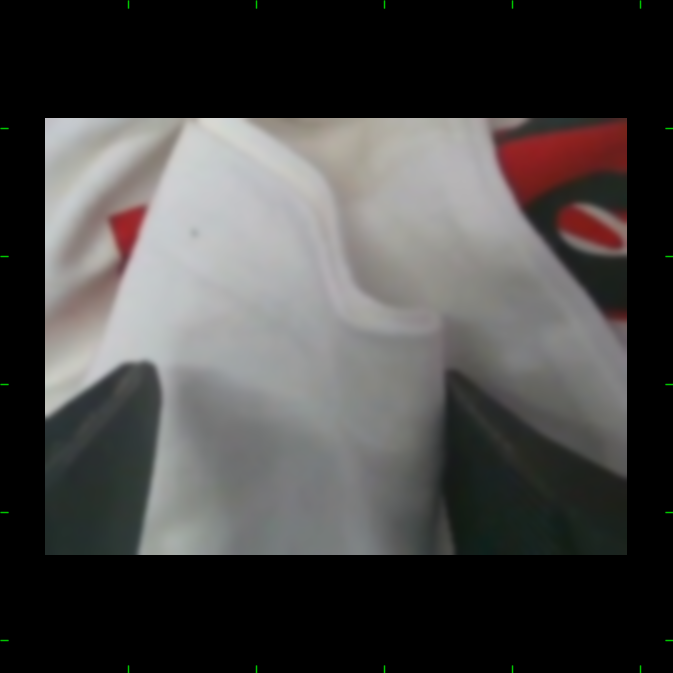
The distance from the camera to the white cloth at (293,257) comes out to 5.9 inches.
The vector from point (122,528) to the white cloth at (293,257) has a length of 2.1 inches.
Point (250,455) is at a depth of 6.3 inches.
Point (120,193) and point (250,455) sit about 2.5 inches from each other.
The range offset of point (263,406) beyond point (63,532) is 2.3 inches.
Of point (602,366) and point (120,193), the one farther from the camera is point (120,193).
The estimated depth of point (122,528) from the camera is 4.9 inches.
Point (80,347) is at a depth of 8.4 inches.
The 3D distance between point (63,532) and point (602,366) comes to 3.4 inches.
